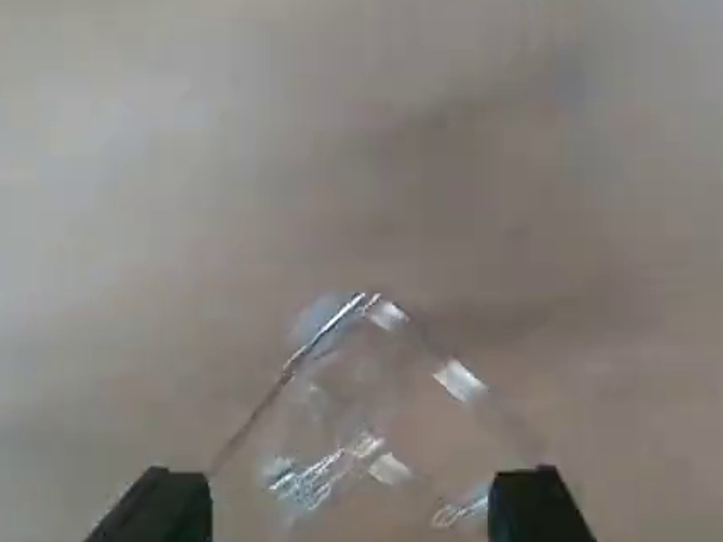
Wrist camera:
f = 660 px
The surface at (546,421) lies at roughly 49.0 centimetres from the camera.
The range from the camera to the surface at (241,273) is 52.0 centimetres.
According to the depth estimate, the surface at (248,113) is 45.7 centimetres from the camera.
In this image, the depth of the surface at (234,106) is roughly 45.8 centimetres.
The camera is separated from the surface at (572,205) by 41.3 centimetres.
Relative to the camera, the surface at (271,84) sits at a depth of 44.2 centimetres.
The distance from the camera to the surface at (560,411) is 48.2 centimetres.
